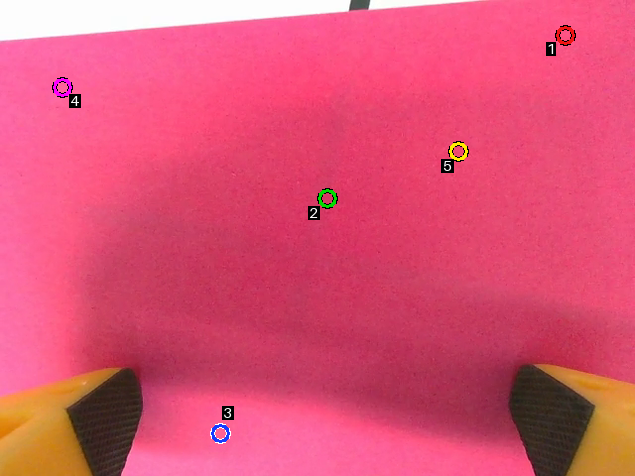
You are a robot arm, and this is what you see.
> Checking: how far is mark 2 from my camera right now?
approx. 0.086 meters
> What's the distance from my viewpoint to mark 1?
approx. 0.079 meters
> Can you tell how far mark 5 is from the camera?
approx. 0.083 meters
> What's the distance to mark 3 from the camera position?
approx. 0.096 meters
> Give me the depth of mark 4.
approx. 0.084 meters
